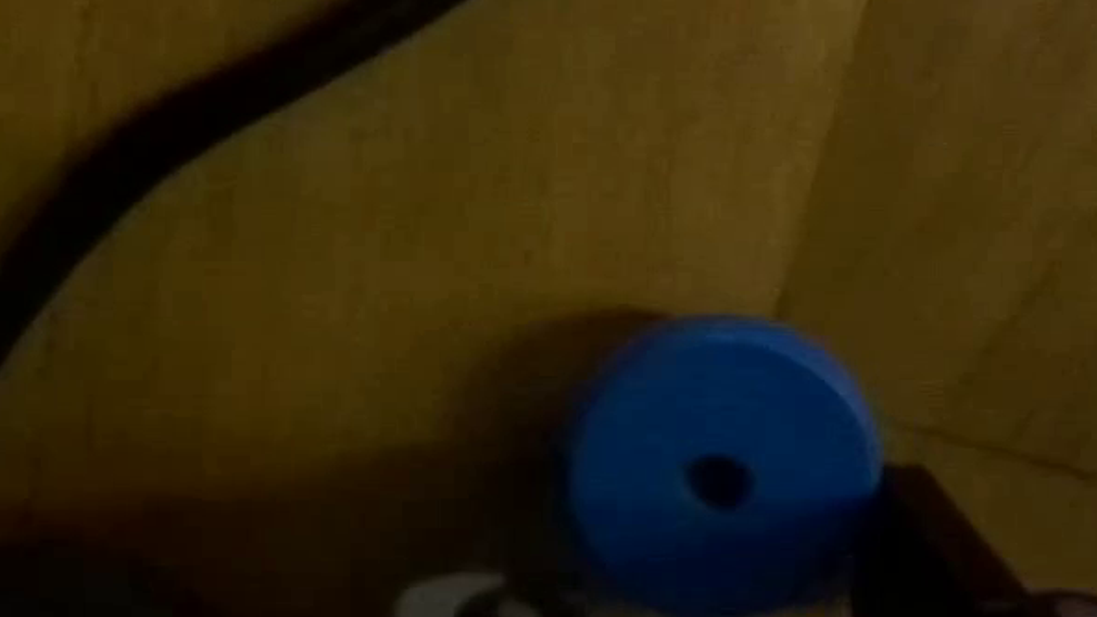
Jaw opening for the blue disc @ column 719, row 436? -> About 3.5 cm
